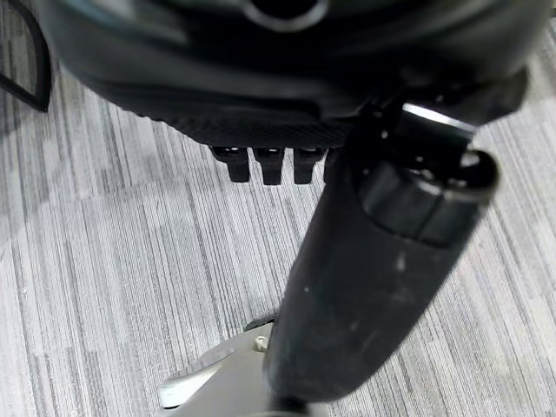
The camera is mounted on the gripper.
Let me know the depth of the spot at pixel <36, 169>.
=> Around 631 mm
Let me know the depth of the spot at pixel <261, 306>.
=> Around 581 mm
Let me know the depth of the spot at pixel <99, 294>.
=> Around 584 mm
Let me know the depth of the spot at pixel <261, 360>.
=> Around 124 mm
Let me know the depth of the spot at pixel <208, 66>.
=> Around 45 mm
Let me know the depth of the spot at pixel <358, 359>.
=> Around 64 mm
